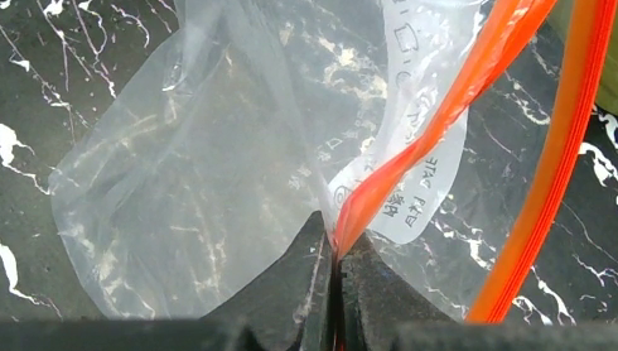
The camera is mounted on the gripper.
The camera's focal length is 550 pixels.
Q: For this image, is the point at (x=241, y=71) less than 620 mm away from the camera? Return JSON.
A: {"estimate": true}
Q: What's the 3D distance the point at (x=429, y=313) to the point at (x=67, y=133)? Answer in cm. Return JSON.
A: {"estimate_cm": 31.2}
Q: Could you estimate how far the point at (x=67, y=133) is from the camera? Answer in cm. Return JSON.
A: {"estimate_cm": 34.3}
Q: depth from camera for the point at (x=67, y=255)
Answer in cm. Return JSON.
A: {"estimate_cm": 31.9}
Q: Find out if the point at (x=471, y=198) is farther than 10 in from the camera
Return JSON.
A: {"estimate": true}
